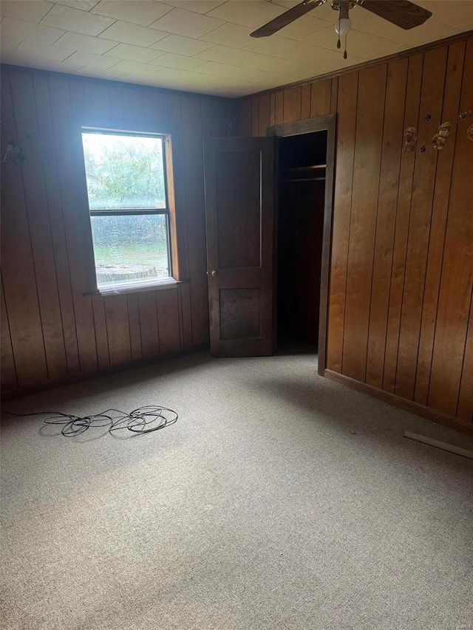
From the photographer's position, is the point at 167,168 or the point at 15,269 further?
the point at 167,168

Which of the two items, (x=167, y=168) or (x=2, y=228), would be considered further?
(x=167, y=168)

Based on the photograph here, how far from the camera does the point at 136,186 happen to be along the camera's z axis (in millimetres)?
3955

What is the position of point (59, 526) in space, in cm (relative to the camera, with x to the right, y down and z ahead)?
(-89, 106, 213)

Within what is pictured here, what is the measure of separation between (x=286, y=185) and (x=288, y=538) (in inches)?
149

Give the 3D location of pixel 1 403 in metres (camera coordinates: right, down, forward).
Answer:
(-1.92, 0.72, 3.45)

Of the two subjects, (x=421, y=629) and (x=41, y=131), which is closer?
(x=421, y=629)

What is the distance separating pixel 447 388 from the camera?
2996 mm

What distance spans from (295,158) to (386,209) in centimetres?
189

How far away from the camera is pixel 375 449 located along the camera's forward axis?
2.75 meters

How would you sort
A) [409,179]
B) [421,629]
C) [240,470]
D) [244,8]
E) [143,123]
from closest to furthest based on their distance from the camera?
[421,629]
[244,8]
[240,470]
[409,179]
[143,123]

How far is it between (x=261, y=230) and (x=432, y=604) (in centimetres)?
322

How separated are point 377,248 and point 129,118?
7.94ft

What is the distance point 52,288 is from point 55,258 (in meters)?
0.25

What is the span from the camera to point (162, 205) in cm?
417

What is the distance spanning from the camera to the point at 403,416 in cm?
318

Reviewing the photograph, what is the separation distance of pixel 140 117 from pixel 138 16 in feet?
5.21

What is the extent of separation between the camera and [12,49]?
109 inches

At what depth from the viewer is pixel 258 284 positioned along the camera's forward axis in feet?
14.1

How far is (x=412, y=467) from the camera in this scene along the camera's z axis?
8.42 feet

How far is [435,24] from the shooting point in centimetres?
238

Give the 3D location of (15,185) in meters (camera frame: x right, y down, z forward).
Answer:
(-1.71, -1.01, 3.28)

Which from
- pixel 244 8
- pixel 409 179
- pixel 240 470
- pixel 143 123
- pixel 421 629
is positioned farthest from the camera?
pixel 143 123
